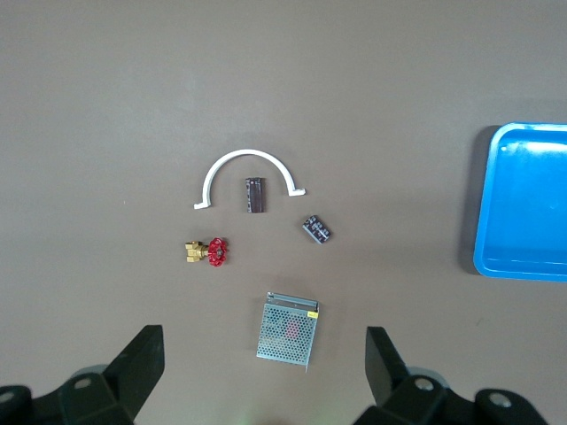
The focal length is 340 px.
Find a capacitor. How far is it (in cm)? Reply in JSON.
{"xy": [255, 196], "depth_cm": 60.3}
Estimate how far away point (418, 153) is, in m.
0.598
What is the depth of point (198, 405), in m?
0.713
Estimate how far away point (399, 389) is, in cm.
10.5
